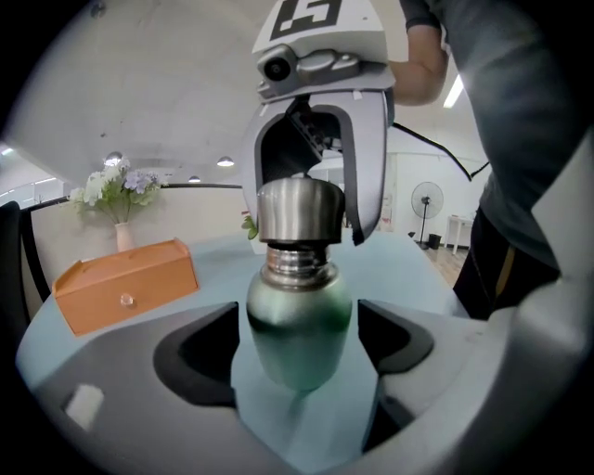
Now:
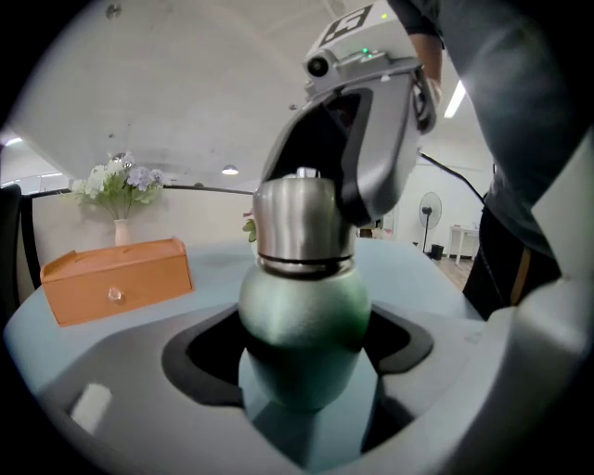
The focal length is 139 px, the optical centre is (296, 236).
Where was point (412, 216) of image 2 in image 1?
[410, 206]
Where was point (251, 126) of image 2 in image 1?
[245, 117]
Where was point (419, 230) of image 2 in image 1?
[417, 220]
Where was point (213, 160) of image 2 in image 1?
[208, 153]
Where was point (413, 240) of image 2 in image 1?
[410, 230]
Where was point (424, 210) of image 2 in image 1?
[423, 199]
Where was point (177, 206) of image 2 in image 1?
[176, 205]
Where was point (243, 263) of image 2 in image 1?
[244, 259]
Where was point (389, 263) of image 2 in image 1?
[383, 256]
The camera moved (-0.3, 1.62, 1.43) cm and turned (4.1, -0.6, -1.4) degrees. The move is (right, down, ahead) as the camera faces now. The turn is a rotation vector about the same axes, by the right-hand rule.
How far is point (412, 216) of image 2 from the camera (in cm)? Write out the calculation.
Match in image 1: (410, 206)
Lens distortion: too large to triangulate
Depth: about 247.5 cm
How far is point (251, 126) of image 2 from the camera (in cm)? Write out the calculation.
Match in image 1: (245, 117)
Lens distortion: too large to triangulate
Depth: about 317.9 cm
